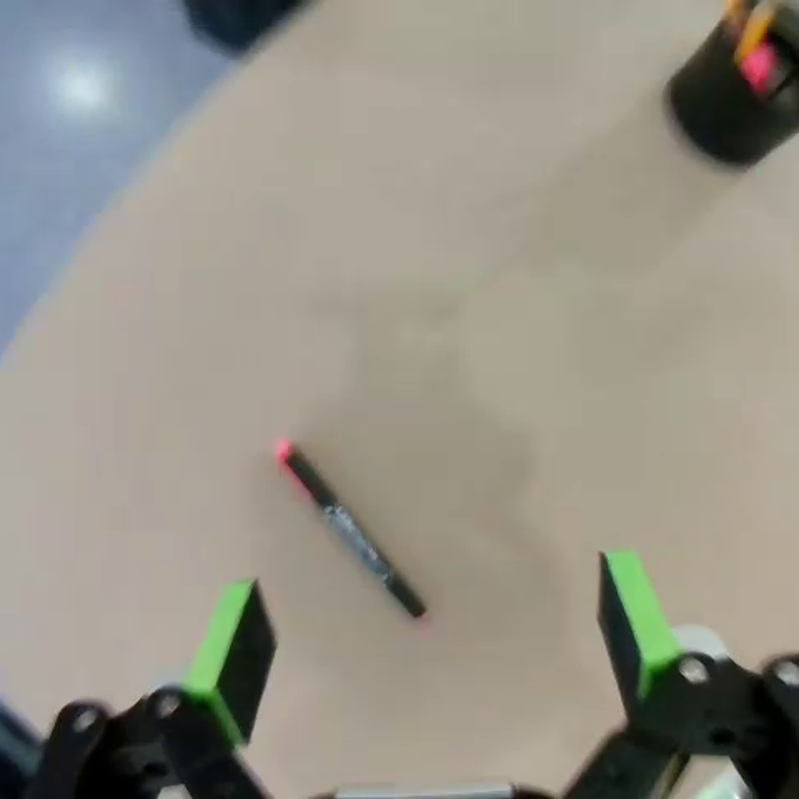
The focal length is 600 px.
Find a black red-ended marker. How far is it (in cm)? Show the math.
Position in the image: (342, 523)
Edge pixels: (278, 442), (420, 618)
Span in pixels = sqrt((420 - 278)^2 + (618 - 442)^2) = 226 px
Physical span: about 13.4 cm
Distance from the camera = focal length * physical span / span in pixels = 600 * 13.4 / 226 = 35.6 cm
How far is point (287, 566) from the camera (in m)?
0.35
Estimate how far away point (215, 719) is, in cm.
9.1
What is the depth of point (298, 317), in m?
0.34
